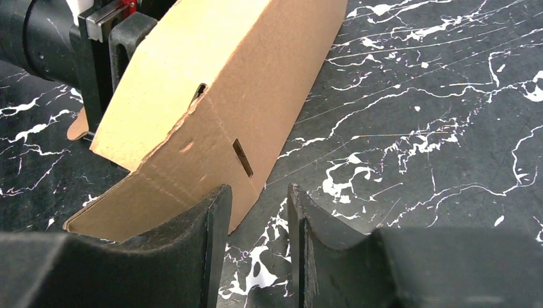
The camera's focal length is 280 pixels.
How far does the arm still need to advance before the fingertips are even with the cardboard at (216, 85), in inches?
roughly 0.3 inches
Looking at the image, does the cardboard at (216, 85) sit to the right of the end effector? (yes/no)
no
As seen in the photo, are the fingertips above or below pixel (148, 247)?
above
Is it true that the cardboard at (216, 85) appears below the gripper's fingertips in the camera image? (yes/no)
no
